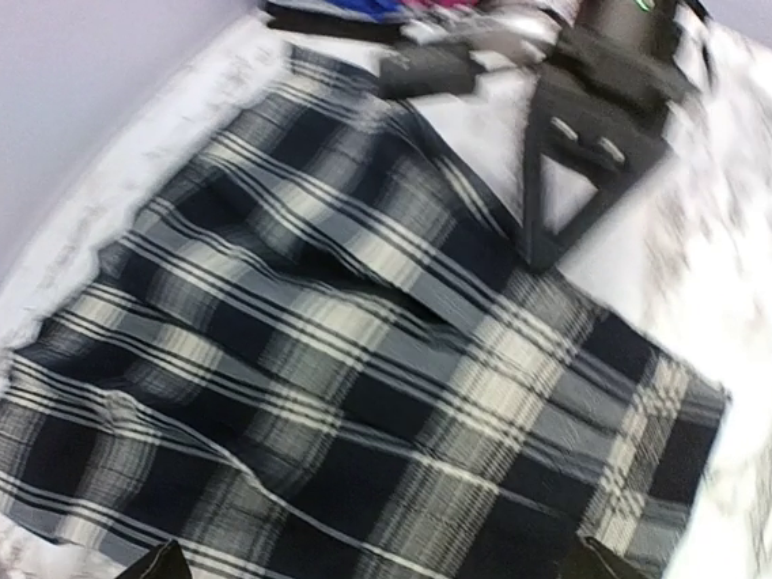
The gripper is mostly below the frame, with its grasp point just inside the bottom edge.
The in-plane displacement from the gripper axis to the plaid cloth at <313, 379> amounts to 3 centimeters left and 3 centimeters down.
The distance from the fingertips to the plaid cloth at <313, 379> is 14 centimeters.
